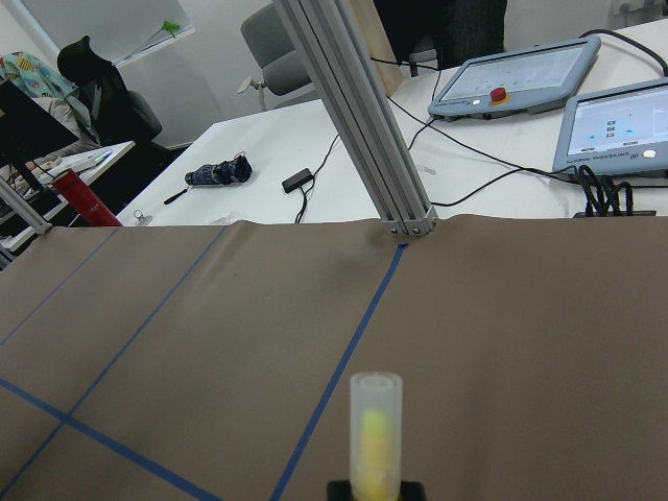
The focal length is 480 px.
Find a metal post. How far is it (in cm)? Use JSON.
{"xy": [320, 26], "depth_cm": 47.0}
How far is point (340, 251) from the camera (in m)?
0.678
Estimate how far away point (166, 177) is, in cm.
160.0
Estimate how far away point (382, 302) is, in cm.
56.6
